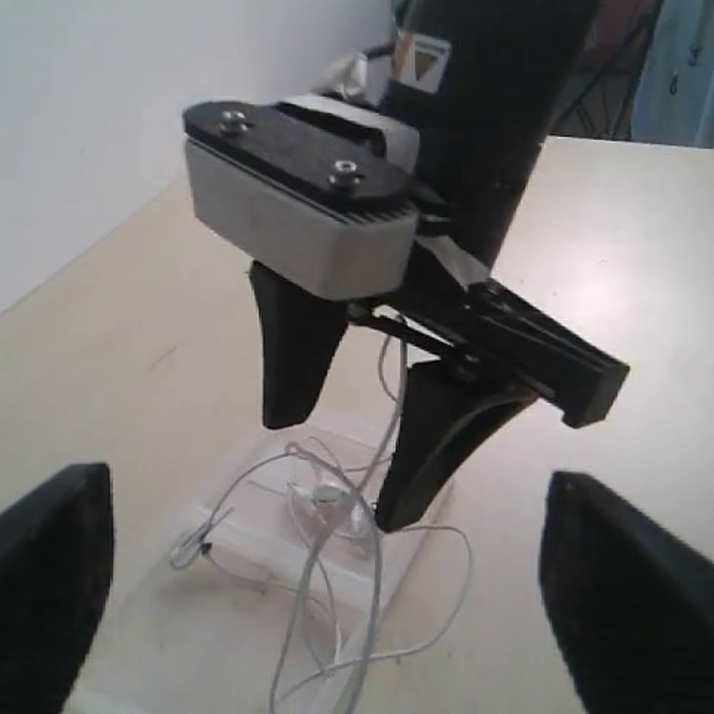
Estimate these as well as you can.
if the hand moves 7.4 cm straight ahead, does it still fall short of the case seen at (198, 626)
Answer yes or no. yes
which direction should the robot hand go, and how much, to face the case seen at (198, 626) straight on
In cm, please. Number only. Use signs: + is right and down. -5.9, 16.6
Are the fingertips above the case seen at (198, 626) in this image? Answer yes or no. yes
